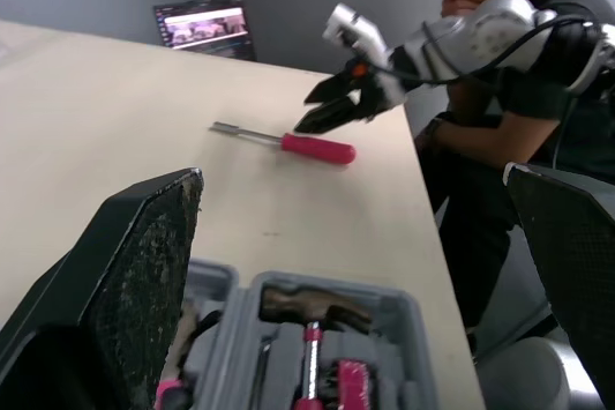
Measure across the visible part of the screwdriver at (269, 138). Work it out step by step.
Actual size: about 17.3 cm
Endpoints: (210, 127), (355, 156)
Size in the image = sqrt((355 - 210)^2 + (156 - 127)^2) = 148 px
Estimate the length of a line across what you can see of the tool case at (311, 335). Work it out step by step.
Actual size: about 14.0 cm
Endpoints: (201, 335), (425, 335)
Size in the image = 425 - 201 = 224 px
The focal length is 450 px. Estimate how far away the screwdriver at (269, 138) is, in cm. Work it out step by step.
Distance from the camera = focal length * actual size / size in the image = 450 * 17.3 / 148 = 52.6 cm
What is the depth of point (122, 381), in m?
0.06
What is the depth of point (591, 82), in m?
0.39
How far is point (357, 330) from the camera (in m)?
0.29
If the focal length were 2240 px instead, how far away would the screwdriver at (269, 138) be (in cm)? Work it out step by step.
Distance from the camera = focal length * actual size / size in the image = 2240 * 17.3 / 148 = 261.8 cm
